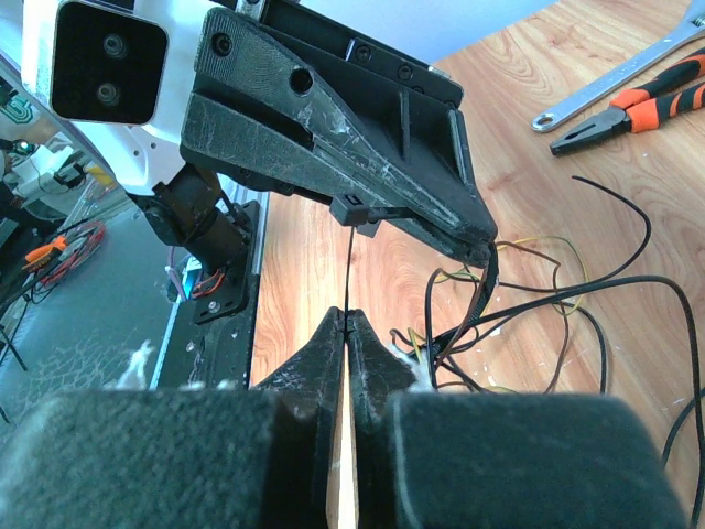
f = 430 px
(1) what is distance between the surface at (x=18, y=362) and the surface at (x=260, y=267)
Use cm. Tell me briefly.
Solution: Straight-line distance, the surface at (x=18, y=362) to the surface at (x=260, y=267): 43.5cm.
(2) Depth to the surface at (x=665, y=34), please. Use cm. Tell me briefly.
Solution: In camera coordinates, the surface at (x=665, y=34) has a depth of 45.5cm.
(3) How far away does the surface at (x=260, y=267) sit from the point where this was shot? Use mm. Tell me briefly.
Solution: In this image, the depth of the surface at (x=260, y=267) is roughly 521mm.
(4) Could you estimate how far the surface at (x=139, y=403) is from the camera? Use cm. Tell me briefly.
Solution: The camera is separated from the surface at (x=139, y=403) by 3.4cm.
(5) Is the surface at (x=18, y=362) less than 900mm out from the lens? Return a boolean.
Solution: true
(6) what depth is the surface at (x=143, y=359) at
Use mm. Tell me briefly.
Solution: The depth of the surface at (x=143, y=359) is 504mm.
